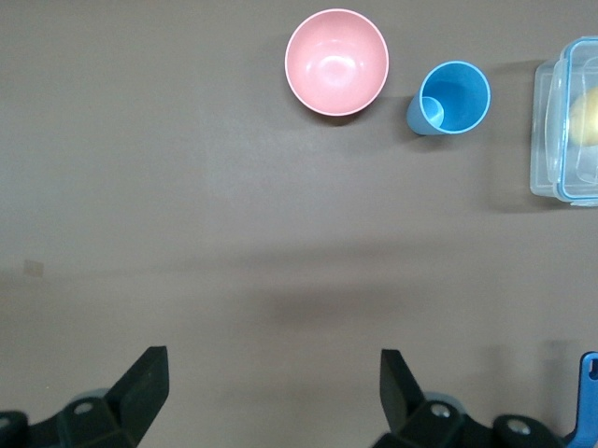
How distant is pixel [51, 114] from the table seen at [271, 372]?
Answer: approx 20.2 in
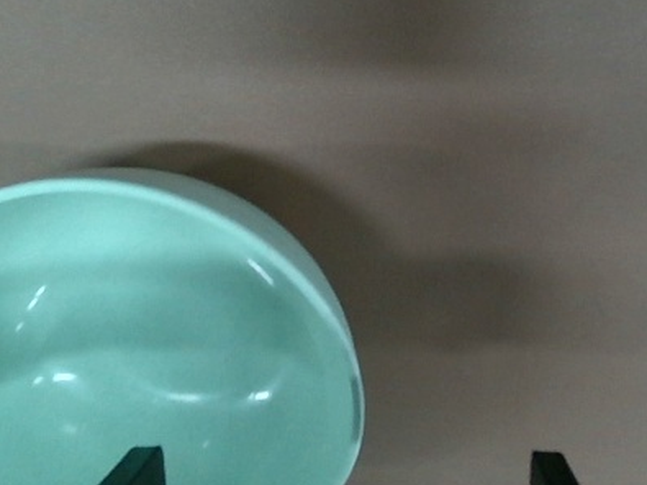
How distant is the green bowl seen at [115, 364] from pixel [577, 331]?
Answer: approx 6.5 in
